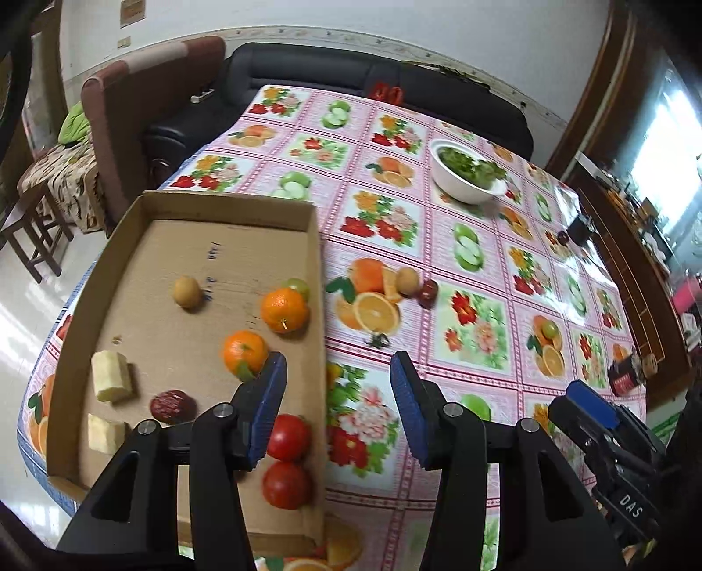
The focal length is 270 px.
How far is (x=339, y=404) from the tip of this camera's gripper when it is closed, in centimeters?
8.5

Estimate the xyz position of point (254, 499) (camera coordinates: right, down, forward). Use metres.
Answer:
(-0.057, 0.144, 0.137)

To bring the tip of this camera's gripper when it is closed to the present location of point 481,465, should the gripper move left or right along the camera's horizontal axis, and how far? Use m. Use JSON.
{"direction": "right", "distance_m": 0.036}

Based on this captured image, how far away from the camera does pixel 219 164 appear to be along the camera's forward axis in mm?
342

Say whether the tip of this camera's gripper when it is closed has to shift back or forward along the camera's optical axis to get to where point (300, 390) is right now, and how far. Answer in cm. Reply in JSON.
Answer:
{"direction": "forward", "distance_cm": 6.2}

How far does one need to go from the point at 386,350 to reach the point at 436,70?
65.31 inches

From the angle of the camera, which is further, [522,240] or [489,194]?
[522,240]

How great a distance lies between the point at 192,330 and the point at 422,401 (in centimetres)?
18.9

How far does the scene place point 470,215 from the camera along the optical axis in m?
0.376

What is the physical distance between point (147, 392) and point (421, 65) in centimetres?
176.9

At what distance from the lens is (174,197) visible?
0.242 metres

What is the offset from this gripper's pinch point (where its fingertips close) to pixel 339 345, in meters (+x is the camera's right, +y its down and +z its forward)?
(0.002, 0.013, 0.095)

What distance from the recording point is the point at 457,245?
0.330 meters

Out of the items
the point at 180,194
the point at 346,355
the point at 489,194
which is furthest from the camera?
the point at 489,194

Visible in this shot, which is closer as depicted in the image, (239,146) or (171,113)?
(239,146)

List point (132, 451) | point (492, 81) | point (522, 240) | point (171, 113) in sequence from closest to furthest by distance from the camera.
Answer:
point (132, 451), point (522, 240), point (171, 113), point (492, 81)

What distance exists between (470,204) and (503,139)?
127.5 cm

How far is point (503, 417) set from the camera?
20.4cm

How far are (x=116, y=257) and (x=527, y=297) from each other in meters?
0.491

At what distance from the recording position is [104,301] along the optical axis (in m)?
0.182

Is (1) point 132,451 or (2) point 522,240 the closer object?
(1) point 132,451

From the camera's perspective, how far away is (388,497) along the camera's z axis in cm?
15.5

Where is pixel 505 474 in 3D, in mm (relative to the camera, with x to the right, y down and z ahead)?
(50, 56, 55)

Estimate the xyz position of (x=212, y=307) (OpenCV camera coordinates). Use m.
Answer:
(-0.108, 0.016, 0.215)

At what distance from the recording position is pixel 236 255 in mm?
253

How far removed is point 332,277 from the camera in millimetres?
266

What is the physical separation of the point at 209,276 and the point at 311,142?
1.000ft
